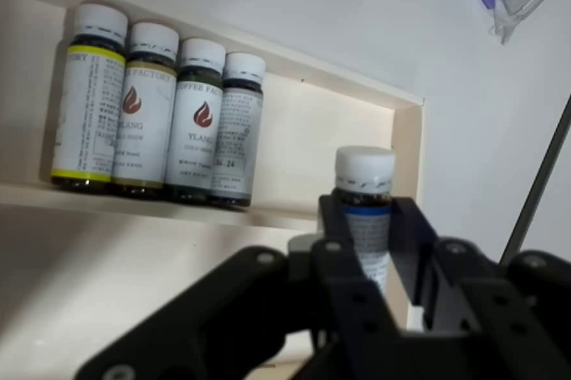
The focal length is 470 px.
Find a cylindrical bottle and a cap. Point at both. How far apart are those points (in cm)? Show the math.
Cylindrical bottle: at (93, 74), depth ~ 19.9 cm
Cap: at (365, 162), depth ~ 16.8 cm
Gap across the image ~ 11.6 cm
Depth gap = 19.9 - 16.8 = 3.1 cm
Straight-line distance = sqrt(gap across the image**2 + depth gap**2) = sqrt(11.6**2 + 3.1**2) = 12.0 cm
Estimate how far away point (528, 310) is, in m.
0.10
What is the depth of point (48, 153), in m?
0.21
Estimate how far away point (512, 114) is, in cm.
42.7
